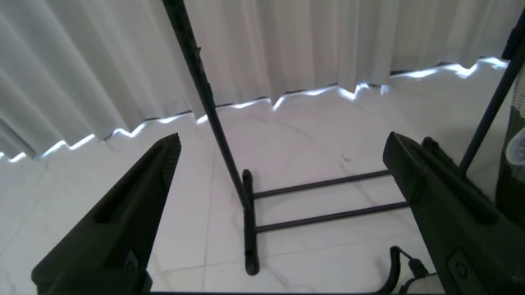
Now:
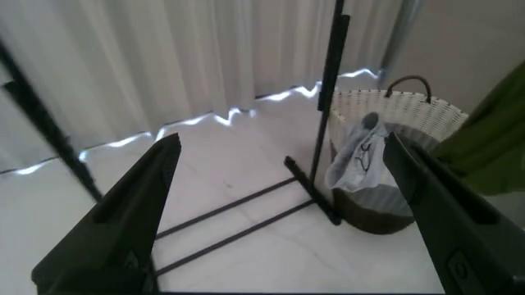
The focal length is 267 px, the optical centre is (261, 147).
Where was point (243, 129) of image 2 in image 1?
[371, 105]
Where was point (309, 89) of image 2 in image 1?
[467, 67]
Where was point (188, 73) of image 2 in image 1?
[318, 36]
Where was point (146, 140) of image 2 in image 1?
[265, 106]
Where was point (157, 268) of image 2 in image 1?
[256, 224]
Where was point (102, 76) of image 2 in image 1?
[236, 35]
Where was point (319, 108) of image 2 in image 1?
[506, 56]
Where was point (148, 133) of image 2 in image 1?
[269, 100]
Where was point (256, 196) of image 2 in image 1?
[379, 175]
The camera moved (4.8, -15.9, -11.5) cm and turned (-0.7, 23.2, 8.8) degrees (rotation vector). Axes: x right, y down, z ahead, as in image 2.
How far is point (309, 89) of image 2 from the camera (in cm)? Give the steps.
Match in image 1: (467, 67)
Lens distortion: small
Without the rotation = (467, 67) rotated by (0.7, -23.2, -8.8) degrees = (319, 60)
Parallax in y = 60 − 89 = -29 px
Pixels from centre = 60 − 147 = -87 px
Depth = (focal length × move down − pixels from centre × move ahead) ÷ parallax = (267 × (-15.9) − (-87) × (-11.5)) ÷ (-29) = (-4245.3 − 1000.5) ÷ (-29) = -5245.8 ÷ (-29) = 180.9 cm
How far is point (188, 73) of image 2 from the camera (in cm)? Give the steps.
Match in image 1: (318, 36)
Lens distortion: small
Without the rotation = (318, 36) rotated by (0.7, -23.2, -8.8) degrees = (190, 32)
Parallax in y = 32 − 73 = -41 px
Pixels from centre = 32 − 147 = -115 px
Depth = (focal length × move down − pixels from centre × move ahead) ÷ parallax = (267 × (-15.9) − (-115) × (-11.5)) ÷ (-41) = (-4245.3 − 1322.5) ÷ (-41) = -5567.8 ÷ (-41) = 135.8 cm
